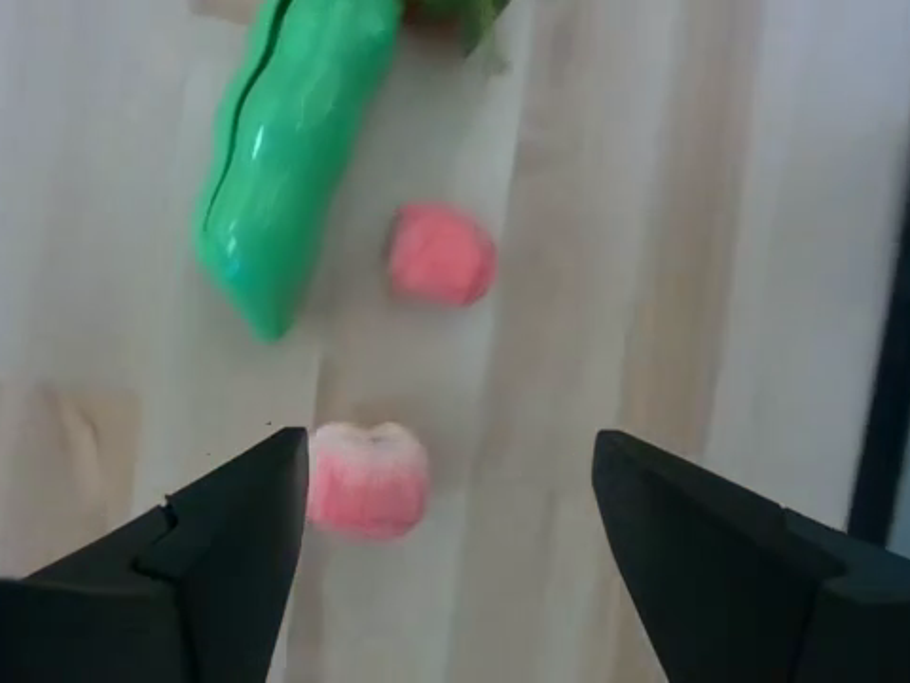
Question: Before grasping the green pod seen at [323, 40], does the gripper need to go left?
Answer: yes

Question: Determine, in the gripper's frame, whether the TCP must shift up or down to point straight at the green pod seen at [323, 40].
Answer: up

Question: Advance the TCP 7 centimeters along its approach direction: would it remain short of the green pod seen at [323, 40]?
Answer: no

